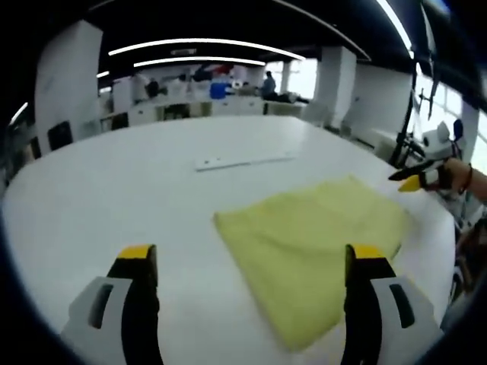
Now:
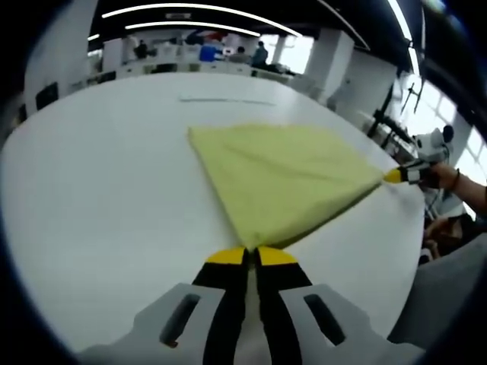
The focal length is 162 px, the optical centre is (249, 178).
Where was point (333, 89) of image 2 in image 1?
[344, 110]
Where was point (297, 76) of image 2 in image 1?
[308, 102]
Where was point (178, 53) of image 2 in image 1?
[188, 90]
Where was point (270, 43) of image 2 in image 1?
[276, 71]
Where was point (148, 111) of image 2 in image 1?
[160, 189]
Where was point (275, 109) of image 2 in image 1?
[301, 167]
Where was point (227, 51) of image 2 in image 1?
[236, 84]
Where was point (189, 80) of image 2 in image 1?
[202, 132]
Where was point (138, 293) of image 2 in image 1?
out of view
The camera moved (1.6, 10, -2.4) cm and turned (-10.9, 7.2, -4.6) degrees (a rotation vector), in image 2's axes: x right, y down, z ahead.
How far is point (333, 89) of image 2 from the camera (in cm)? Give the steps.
Match in image 1: (344, 110)
Lens distortion: too large to triangulate
Depth ≈ 346.9 cm
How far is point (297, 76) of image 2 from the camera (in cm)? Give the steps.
Match in image 1: (308, 102)
Lens distortion: too large to triangulate
Depth ≈ 207.9 cm
